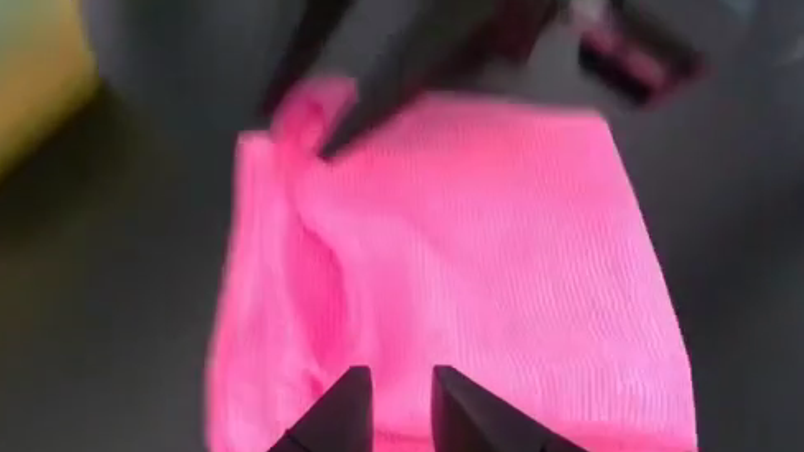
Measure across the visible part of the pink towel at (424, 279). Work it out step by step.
Real span ≈ 15.4 cm
Edge pixels: (225, 281), (661, 278)
Span in the image = sqrt((661 - 225)^2 + (281 - 278)^2) = 436 px
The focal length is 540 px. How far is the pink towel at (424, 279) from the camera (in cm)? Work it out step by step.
Depth = focal length * real span / span in the image = 540 * 15.4 / 436 = 19.1 cm
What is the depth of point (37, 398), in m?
0.181
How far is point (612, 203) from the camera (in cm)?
20.1
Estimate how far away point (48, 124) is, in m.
0.233
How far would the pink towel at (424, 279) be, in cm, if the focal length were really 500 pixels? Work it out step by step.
Depth = focal length * real span / span in the image = 500 * 15.4 / 436 = 17.7 cm
